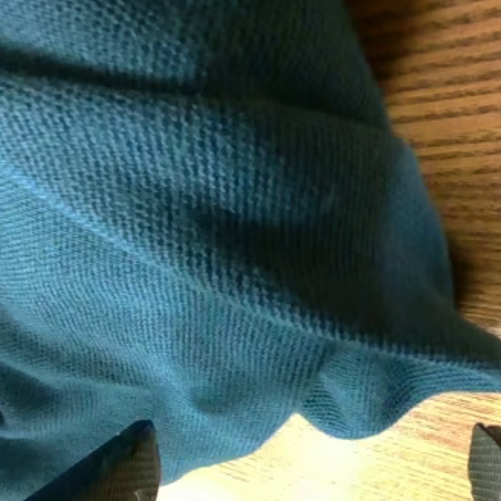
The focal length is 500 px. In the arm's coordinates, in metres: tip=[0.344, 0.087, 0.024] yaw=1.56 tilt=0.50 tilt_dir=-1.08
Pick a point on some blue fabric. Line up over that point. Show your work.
Blue fabric: pixel (132, 168)
Where the gripper would land: (344, 409)
Offset right in the picture ≈ -0.022 m
Offset up in the picture ≈ 0.058 m
Picture right, in the arm's axes = (cos(yaw), sin(yaw)) = (cos(1.56), sin(1.56)) = (0.011, 1.000)
Picture up, in the arm's axes = (-sin(yaw), cos(yaw)) = (-1.000, 0.011)
Move = offset right · picture right + offset up · picture up = -0.022 · (0.011, 1.000) + 0.058 · (-1.000, 0.011) = (-0.058, -0.021) m
Target = tip + move = (0.344, 0.087) + (-0.058, -0.021) = (0.286, 0.066) m
Distance to move = √((-0.058)² + (-0.021)²) = 0.062 m
Lined up already (within 0.02 m)? 0.062 ≥ 0.02, so no
